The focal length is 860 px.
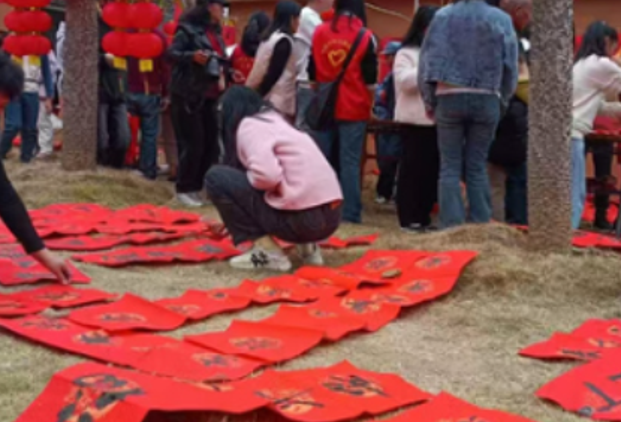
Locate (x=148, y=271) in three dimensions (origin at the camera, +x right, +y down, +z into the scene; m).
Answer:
(-0.76, 0.29, 4.09)

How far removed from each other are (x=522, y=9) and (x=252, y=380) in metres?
3.62

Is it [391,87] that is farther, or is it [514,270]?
[391,87]

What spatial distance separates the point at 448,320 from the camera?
335cm

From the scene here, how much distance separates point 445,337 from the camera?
3153 millimetres

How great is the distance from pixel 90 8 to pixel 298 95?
2165 millimetres

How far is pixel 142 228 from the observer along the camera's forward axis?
5051 millimetres

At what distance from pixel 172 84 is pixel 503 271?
3.39m

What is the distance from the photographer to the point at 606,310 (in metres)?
3.65

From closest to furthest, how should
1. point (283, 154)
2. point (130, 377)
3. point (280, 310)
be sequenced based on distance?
point (130, 377), point (280, 310), point (283, 154)

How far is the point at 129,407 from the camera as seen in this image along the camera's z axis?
6.36ft

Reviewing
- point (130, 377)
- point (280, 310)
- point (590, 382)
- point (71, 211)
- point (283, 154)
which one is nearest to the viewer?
point (130, 377)

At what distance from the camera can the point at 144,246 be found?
466 centimetres

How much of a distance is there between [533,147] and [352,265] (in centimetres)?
104

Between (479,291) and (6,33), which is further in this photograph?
(6,33)

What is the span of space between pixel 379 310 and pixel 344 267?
0.80 meters

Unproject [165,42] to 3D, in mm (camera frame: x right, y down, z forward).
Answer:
(-1285, -1492, 7681)

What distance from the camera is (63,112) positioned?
23.3ft

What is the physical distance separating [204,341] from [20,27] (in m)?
5.24

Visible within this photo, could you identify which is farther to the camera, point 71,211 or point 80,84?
point 80,84

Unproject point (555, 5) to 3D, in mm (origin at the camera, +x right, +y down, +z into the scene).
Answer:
(1147, -961, 4008)

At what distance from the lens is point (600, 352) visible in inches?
118

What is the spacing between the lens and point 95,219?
5.34 meters
